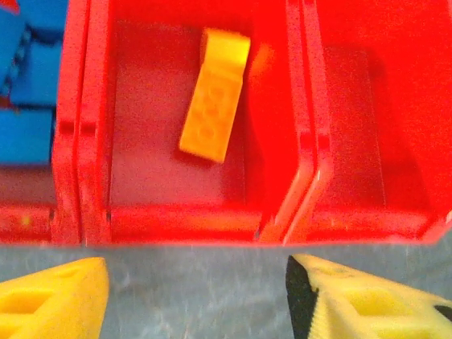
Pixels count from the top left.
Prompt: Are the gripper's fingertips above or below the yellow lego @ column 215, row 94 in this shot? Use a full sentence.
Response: In the shot, the gripper's fingertips are below the yellow lego @ column 215, row 94.

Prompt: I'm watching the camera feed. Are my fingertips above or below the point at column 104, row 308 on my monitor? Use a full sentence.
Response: In the shot, the fingertips are above the point at column 104, row 308.

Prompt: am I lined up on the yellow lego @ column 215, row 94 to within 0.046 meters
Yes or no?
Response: Yes.

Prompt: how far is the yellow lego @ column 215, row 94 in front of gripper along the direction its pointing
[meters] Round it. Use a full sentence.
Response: The forward offset of the yellow lego @ column 215, row 94 from the gripper's fingertips along the tool axis is 0.15 meters.

